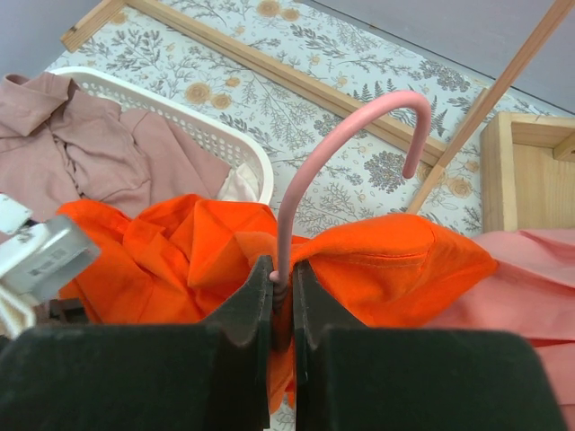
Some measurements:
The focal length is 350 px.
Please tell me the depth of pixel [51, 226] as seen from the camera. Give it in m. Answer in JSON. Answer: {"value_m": 0.181}
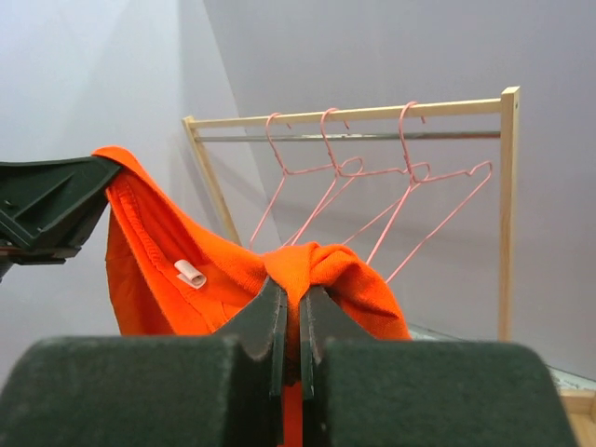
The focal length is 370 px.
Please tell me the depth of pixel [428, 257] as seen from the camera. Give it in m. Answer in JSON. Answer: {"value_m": 0.808}
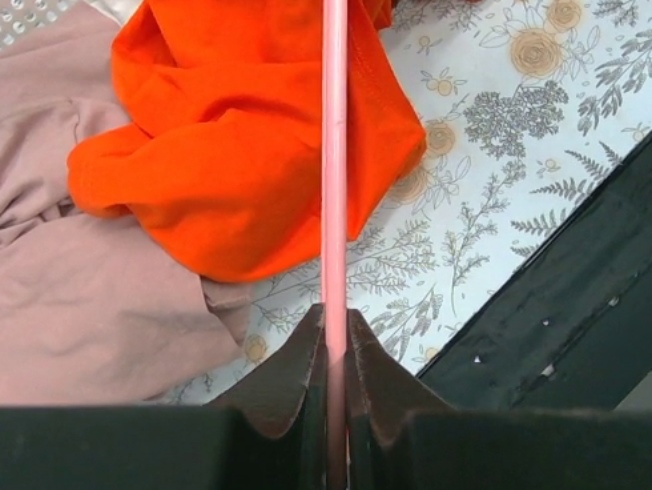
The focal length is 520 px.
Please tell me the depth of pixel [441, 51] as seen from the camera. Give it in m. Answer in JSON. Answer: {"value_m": 0.419}
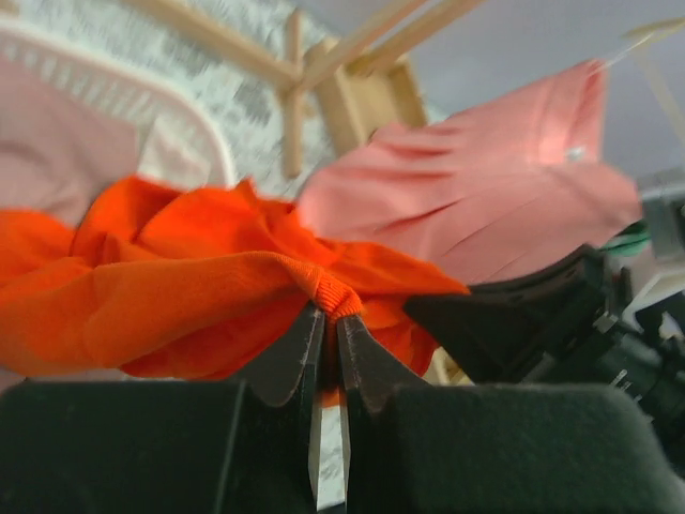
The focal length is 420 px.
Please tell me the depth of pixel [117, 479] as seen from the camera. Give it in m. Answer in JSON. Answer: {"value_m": 0.029}
